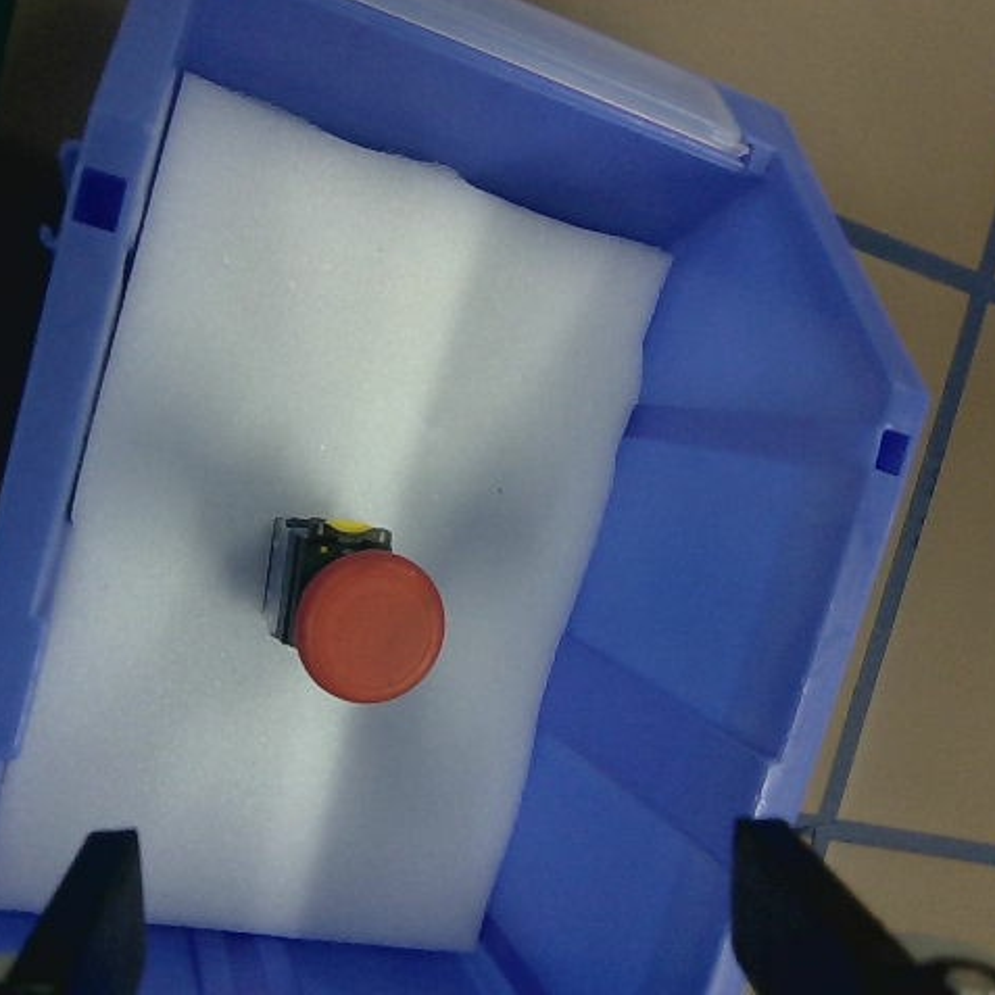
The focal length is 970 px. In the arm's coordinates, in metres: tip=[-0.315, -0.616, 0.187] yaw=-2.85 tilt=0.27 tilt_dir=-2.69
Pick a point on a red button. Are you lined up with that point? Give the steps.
Red button: pixel (370, 624)
Spot straight below the gripper: (270, 643)
Gap right in the picture ≈ 0.012 m
Gap up in the picture ≈ 0.020 m
Picture right, in the arm's axes = (cos(yaw), sin(yaw)) = (cos(-2.85), sin(-2.85)) = (-0.958, -0.287)
Picture up, in the arm's axes = (-sin(yaw), cos(yaw)) = (0.287, -0.958)
Move = gap right × picture right + gap up × picture up = 0.012 × (-0.958, -0.287) + 0.020 × (0.287, -0.958) = (-0.006, -0.023) m
Goal = tip + move = (-0.315, -0.616) + (-0.006, -0.023) = (-0.321, -0.639) m
Distance to move = √((-0.006)² + (-0.023)²) = 0.024 m
Lined up (within 0.02 m)? 0.024 ≥ 0.02, so no
